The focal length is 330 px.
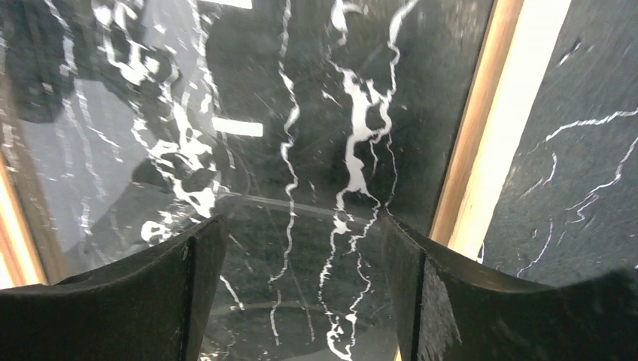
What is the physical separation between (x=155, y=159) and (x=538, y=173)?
0.210m

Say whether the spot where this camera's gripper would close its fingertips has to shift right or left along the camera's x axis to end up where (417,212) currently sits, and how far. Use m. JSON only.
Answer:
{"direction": "right", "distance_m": 0.060}

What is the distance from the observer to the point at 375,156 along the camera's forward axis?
167 mm

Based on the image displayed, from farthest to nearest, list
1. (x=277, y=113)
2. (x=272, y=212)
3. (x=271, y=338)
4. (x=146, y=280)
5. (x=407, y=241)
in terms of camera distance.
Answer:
(x=271, y=338) → (x=272, y=212) → (x=277, y=113) → (x=407, y=241) → (x=146, y=280)

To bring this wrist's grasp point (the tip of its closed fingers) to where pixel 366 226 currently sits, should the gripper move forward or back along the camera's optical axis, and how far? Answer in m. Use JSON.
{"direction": "forward", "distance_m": 0.035}

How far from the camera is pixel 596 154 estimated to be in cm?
14.3

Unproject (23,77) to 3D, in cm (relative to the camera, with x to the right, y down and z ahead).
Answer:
(-18.3, -6.6, 19.9)

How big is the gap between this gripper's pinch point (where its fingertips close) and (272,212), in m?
0.051

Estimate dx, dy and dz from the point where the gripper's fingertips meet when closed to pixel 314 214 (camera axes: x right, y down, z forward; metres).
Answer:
(0.005, 0.000, 0.040)

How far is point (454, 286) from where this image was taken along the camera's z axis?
0.073 m

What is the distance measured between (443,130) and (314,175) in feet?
0.229

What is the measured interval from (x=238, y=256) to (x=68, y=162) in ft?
0.433

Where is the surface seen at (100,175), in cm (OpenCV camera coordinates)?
(-14.7, -0.6, 21.7)

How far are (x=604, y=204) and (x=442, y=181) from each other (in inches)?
2.87

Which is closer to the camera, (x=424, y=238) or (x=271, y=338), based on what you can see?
(x=424, y=238)

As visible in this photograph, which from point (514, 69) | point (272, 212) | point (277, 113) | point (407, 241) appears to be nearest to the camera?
point (407, 241)

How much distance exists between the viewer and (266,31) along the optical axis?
0.508 feet

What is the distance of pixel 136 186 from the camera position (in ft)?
0.700

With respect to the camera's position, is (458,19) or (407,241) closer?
(407,241)

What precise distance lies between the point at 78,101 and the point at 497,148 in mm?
236

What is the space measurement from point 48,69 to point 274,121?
144mm

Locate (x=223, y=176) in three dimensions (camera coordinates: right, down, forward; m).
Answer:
(-0.057, -0.004, 0.194)

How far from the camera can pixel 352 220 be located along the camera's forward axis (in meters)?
0.185

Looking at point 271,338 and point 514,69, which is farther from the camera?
point 271,338

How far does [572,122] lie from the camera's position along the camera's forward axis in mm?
140

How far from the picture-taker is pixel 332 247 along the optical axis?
0.196 m

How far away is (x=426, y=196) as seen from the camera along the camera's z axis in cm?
16.9
